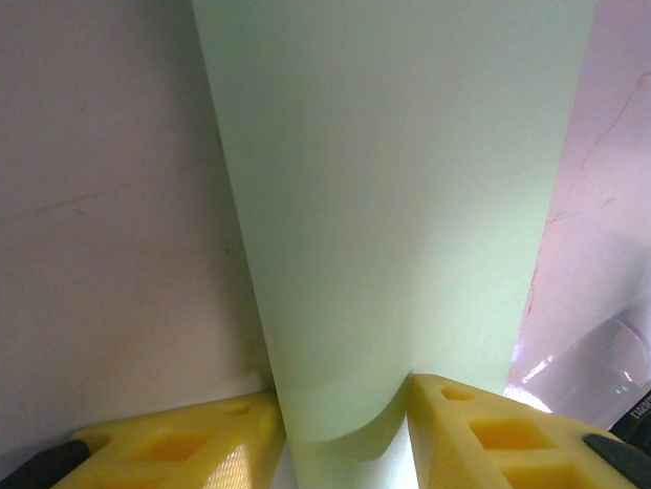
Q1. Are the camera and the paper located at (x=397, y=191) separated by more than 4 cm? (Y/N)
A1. Y.

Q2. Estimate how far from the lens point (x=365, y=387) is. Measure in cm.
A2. Around 8.9 cm.

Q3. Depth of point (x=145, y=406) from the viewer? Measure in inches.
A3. Around 2.8 in.

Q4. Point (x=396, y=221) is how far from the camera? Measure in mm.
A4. Around 76 mm.

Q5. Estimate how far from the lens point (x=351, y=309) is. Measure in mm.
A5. Around 78 mm.

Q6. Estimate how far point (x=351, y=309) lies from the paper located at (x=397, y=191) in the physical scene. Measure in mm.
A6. Around 23 mm.

